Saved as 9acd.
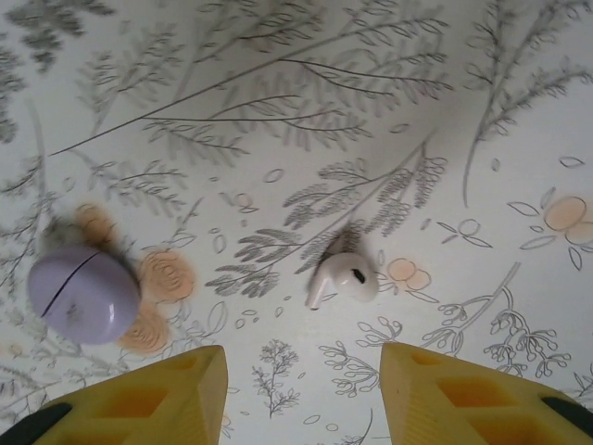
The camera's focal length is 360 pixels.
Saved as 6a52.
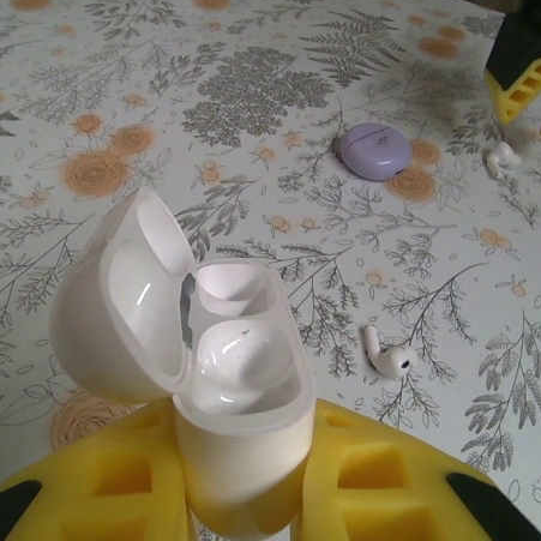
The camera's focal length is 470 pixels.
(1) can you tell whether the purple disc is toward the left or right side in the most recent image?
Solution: right
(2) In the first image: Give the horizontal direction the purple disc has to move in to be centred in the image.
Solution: right
